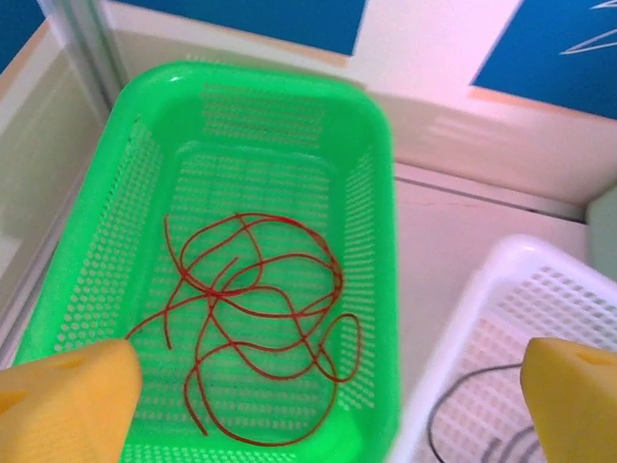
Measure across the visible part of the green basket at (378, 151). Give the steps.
Physical size ≈ 26.6 cm
Edges: (52, 262), (395, 262)
Size in pixels = 395 − 52 = 343 px
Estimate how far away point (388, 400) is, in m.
0.302
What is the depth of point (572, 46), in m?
0.371
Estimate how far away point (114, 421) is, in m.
0.086
